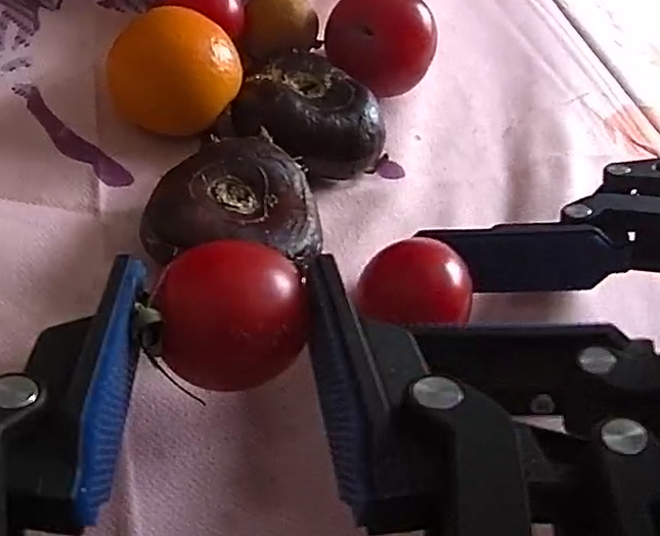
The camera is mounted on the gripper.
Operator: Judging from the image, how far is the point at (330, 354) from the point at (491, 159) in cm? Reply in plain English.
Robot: It comes to 14.0 cm.
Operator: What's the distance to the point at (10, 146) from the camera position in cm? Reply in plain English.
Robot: Approximately 15.0 cm.
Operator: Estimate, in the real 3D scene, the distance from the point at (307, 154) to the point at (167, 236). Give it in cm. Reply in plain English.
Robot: approx 5.3 cm
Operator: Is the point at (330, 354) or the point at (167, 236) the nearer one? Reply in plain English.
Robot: The closer one is the point at (330, 354).
